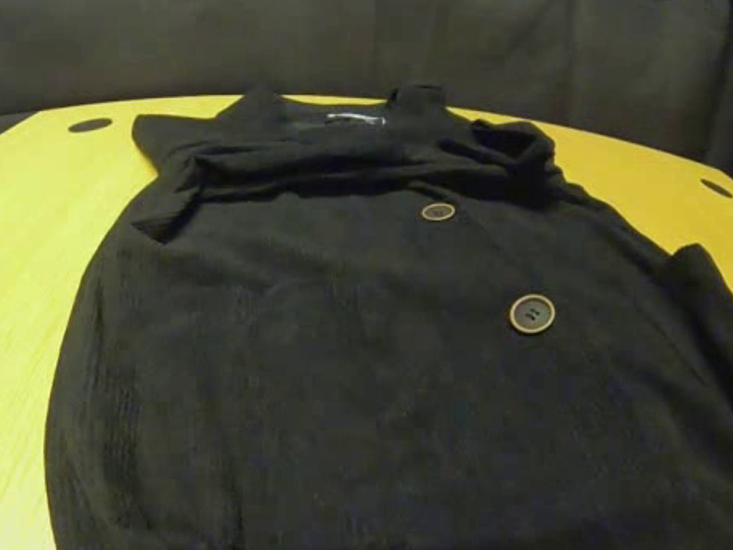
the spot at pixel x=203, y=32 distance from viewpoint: 0.626 m
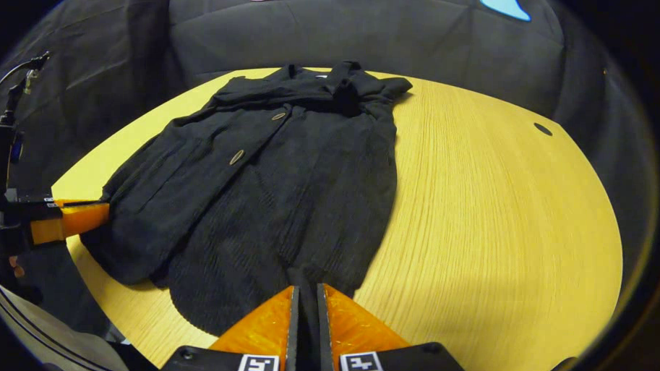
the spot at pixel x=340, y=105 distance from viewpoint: 0.339 m
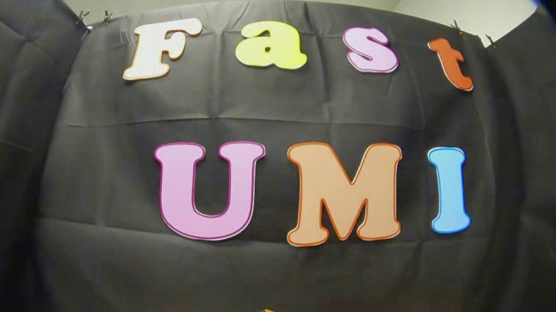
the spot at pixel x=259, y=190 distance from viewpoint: 0.721 m
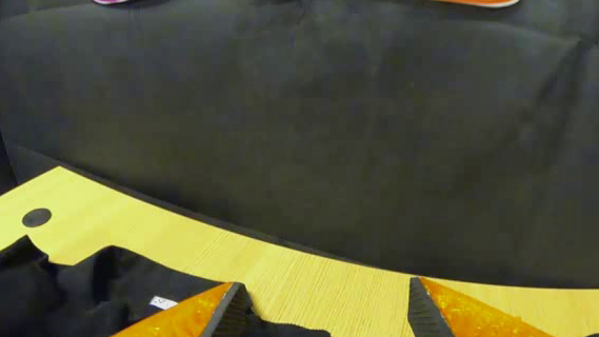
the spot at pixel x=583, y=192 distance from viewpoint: 0.295 m
